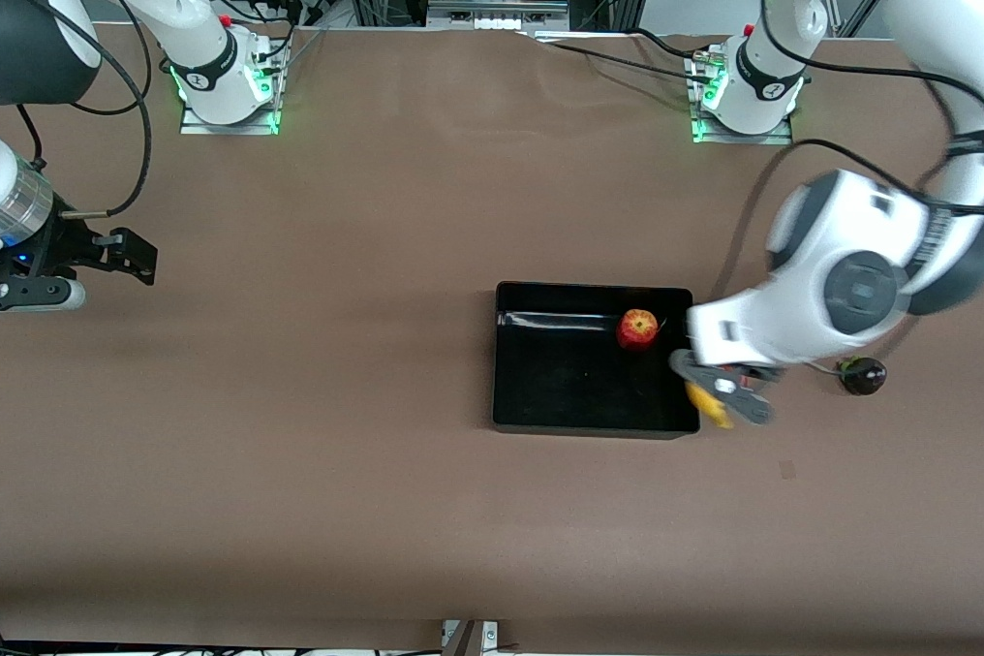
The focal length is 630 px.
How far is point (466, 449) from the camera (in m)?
1.058
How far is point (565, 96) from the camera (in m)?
1.265
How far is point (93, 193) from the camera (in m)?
1.216
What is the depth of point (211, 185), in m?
1.223
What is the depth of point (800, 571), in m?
0.994
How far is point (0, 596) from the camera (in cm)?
98.1
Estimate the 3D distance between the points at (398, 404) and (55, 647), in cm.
63.8
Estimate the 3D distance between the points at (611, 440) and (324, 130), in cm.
81.8
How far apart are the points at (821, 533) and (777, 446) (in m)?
0.149
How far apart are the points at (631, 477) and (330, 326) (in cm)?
58.2
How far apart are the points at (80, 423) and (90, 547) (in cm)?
20.9
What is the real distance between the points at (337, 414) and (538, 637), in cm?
47.8
